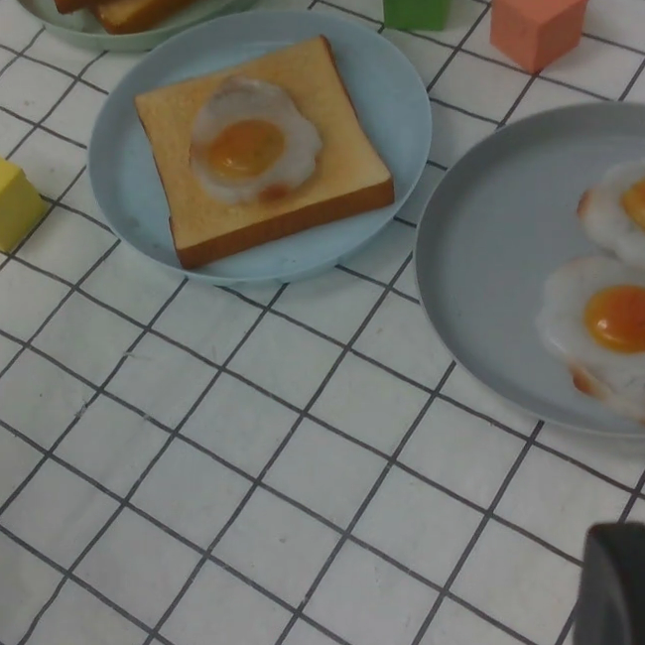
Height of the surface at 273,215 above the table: 0.020m
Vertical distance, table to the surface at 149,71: 0.016m
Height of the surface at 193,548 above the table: 0.000m
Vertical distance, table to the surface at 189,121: 0.019m
